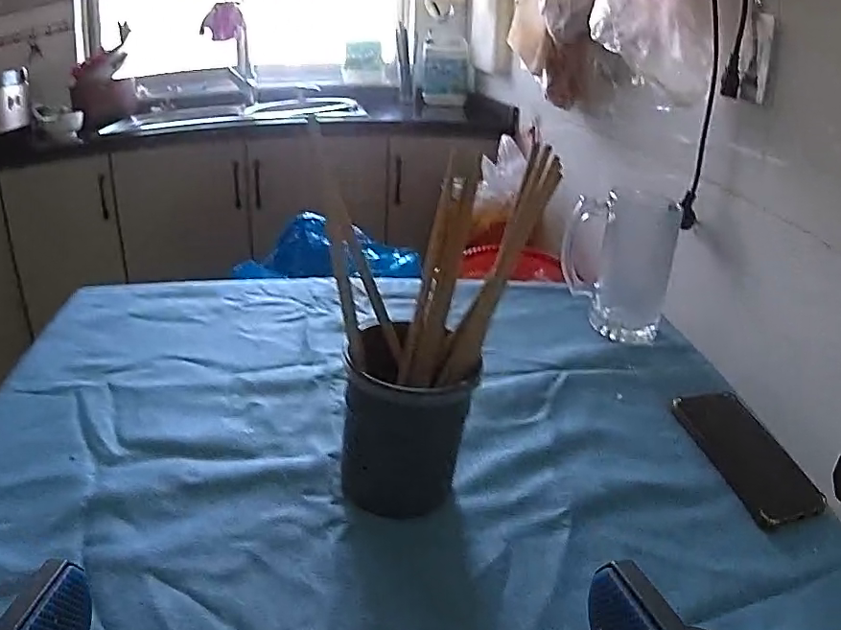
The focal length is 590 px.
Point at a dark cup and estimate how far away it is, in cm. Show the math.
Position in the image: (402, 440)
Edge pixels: (346, 412), (460, 441)
Apparent size = √((460 - 346)² + (441 - 412)²) = 118 px
Actual size ≈ 7.1 cm
Depth = focal length × actual size / apparent size = 590 × 7.1 / 118 = 35.5 cm
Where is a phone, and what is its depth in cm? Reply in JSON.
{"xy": [737, 444], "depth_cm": 41.7}
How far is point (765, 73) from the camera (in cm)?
49.1
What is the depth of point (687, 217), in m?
0.704
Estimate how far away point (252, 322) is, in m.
0.595
